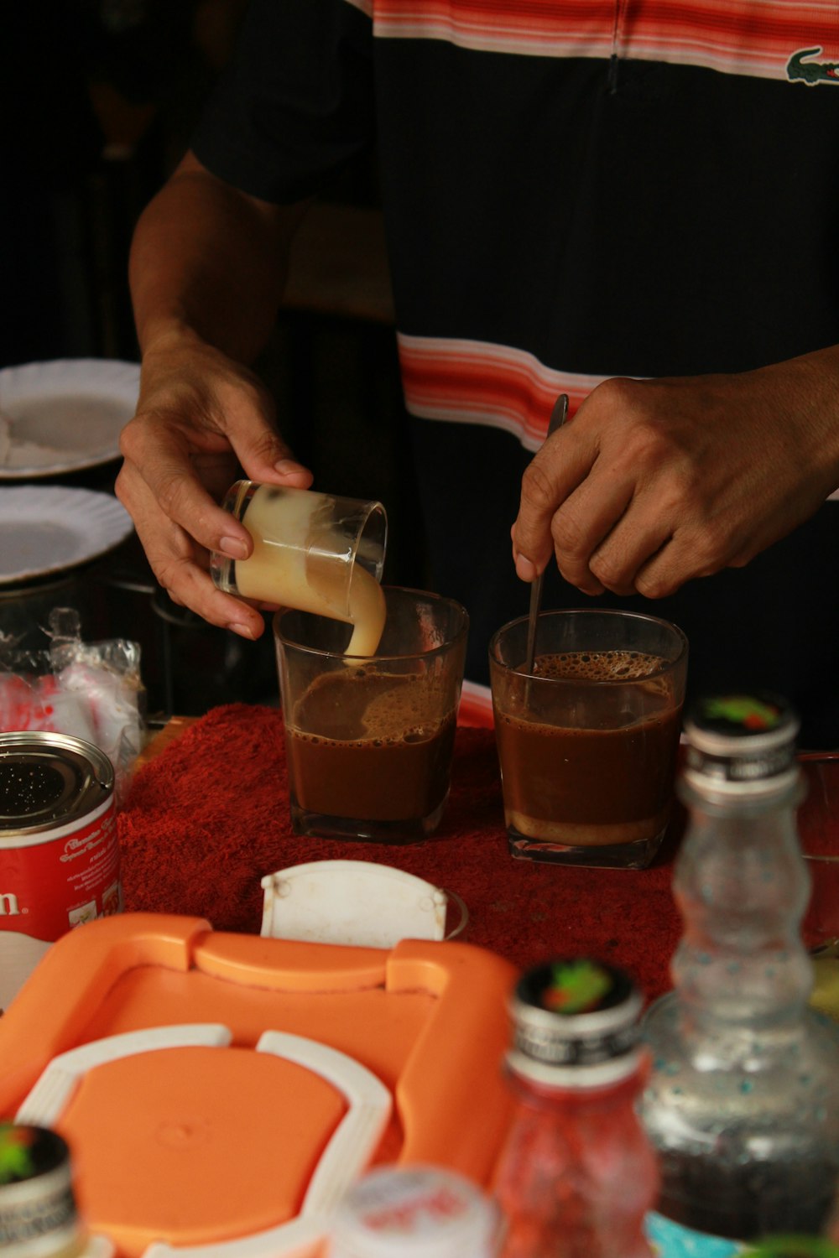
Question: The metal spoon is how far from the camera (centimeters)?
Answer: 78cm.

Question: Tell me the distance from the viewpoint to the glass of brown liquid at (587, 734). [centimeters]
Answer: 75cm.

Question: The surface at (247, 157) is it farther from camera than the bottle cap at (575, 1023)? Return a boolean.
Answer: True

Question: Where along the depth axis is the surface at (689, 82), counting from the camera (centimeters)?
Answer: 91cm.

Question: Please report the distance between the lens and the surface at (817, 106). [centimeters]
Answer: 89cm.

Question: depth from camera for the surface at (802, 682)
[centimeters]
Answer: 102cm.

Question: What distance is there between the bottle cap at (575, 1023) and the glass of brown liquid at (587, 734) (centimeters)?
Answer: 28cm.

